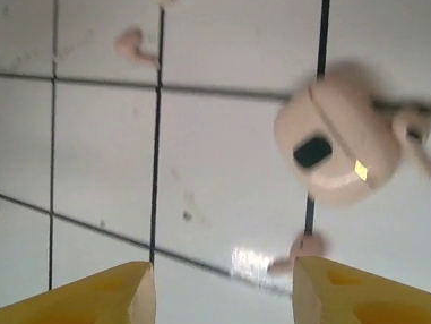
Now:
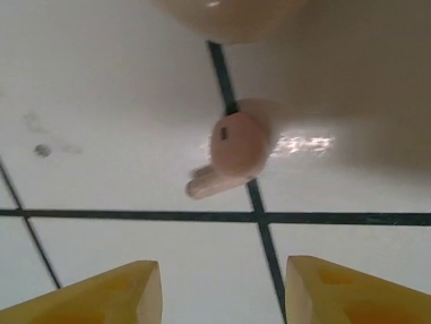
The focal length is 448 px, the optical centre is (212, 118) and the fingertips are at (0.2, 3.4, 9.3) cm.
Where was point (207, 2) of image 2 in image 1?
[319, 185]
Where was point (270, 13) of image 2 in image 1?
[345, 200]
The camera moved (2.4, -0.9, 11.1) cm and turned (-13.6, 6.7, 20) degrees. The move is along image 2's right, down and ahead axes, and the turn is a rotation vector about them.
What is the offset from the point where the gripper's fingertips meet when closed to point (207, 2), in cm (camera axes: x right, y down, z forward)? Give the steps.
In image 1: (319, 185)
Lens distortion: too large to triangulate
Depth by eye ≈ 8.4 cm
Right of the camera = (x - centre x) · depth / focal length = (207 - 212) · 8.4 / 448 = -0.1 cm
Down from the camera = (y - centre y) · depth / focal length = (2 - 118) · 8.4 / 448 = -2.2 cm
Offset = (right, down, depth) - fingertips = (-0.1, -2.2, 8.4) - (0.2, 3.4, 9.3) = (-0.3, -5.6, -0.9) cm
Between the fingers? no
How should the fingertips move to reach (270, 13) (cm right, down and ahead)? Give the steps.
In image 1: (345, 200)
Lens distortion: small
With the camera's turn undone = (345, 200) rotated by (13.6, -6.7, -20) degrees = (291, 54)
Disparity in y = 54 - 13 = 41 px
Pixels from centre = 54 - 118 = -64 px
Depth = (focal length · move down - pixels from centre · move ahead) / disparity = (448 · (-0.9) - (-64) · 11.1) / 41 = (-403.2 - (-710.4)) / 41 = 307.2 / 41 = 7.5 cm
Right of the camera = (x - centre x) · depth / focal length = (270 - 212) · 7.5 / 448 = 1.0 cm
Down from the camera = (y - centre y) · depth / focal length = (13 - 118) · 7.5 / 448 = -1.8 cm
Offset = (right, down, depth) - fingertips = (1.0, -1.8, 7.5) - (0.2, 3.4, 9.3) = (0.8, -5.2, -1.8) cm
Between the fingers? no
